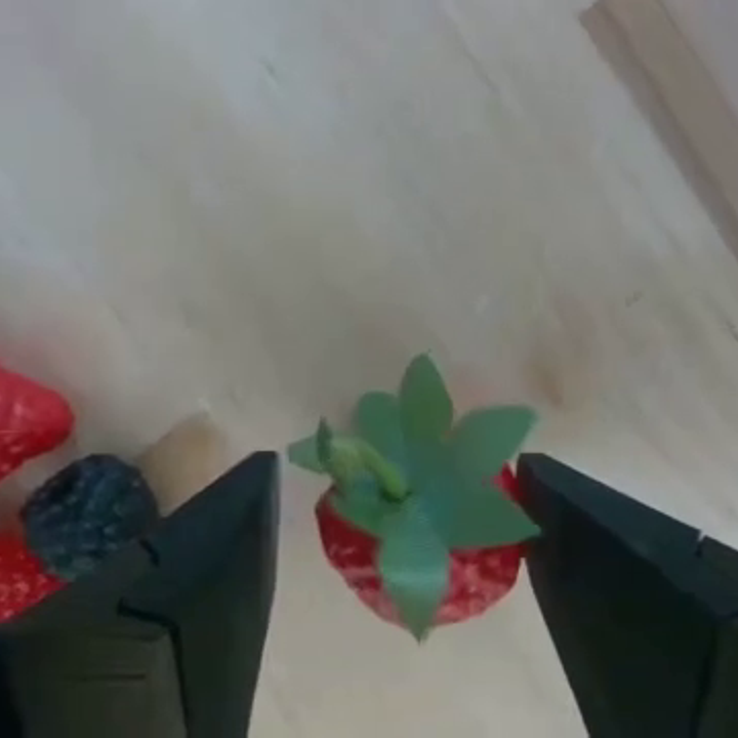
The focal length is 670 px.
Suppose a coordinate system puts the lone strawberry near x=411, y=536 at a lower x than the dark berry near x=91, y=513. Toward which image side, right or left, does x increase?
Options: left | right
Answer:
left
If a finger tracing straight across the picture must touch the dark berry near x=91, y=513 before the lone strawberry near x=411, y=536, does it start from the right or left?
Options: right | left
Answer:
left
